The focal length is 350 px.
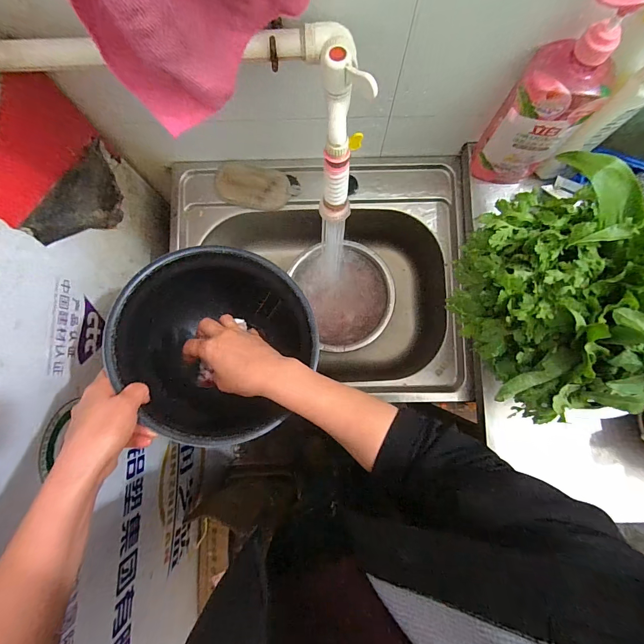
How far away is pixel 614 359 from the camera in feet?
1.154

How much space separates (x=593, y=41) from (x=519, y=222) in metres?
0.179

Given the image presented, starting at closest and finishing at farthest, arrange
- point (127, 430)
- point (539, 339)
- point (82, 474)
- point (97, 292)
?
point (82, 474) → point (127, 430) → point (539, 339) → point (97, 292)

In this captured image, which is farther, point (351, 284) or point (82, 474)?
point (351, 284)

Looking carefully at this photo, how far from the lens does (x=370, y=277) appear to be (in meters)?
0.674

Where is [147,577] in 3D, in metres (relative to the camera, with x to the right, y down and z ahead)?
(-0.334, 0.490, 0.672)

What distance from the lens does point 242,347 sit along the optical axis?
0.378m

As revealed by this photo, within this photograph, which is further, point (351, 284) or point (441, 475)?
point (351, 284)

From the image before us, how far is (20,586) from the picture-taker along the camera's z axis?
24.5cm

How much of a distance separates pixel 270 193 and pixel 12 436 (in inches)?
18.61

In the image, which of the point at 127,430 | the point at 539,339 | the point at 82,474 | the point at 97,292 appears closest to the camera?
the point at 82,474

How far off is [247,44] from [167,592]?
0.981 meters

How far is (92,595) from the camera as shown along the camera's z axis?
1.686ft

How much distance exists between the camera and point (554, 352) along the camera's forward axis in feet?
1.258

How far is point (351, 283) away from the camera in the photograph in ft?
2.193

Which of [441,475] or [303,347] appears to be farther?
[303,347]

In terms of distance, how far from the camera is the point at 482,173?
21.25 inches

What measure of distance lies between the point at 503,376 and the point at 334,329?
0.319 meters

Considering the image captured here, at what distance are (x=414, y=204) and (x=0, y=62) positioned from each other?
1.804 feet

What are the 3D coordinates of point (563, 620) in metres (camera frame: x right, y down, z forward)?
(0.143, 0.176, 0.203)

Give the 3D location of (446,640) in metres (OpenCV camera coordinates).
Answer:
(0.063, 0.160, 0.174)

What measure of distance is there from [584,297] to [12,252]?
2.002 feet

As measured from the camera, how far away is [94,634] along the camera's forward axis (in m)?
0.521
